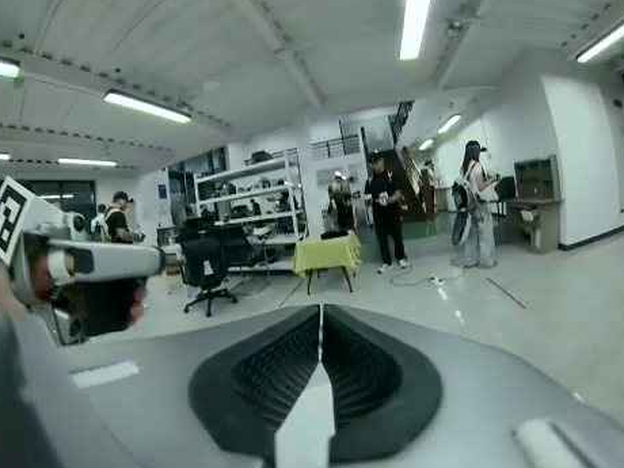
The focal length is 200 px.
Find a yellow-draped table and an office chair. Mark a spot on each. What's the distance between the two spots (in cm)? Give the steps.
Yellow-draped table: pixel (328, 251), depth ~ 246.1 cm
Office chair: pixel (208, 269), depth ~ 229.8 cm
Offset in the image plane ~ 151.3 cm
Depth offset = 246.1 - 229.8 = 16.3 cm
Straight-line distance = sqrt(offset in the image plane**2 + depth offset**2) = sqrt(151.3**2 + 16.3**2) = 152.2 cm
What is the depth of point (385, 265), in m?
3.102
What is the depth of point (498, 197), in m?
3.123
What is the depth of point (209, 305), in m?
2.236
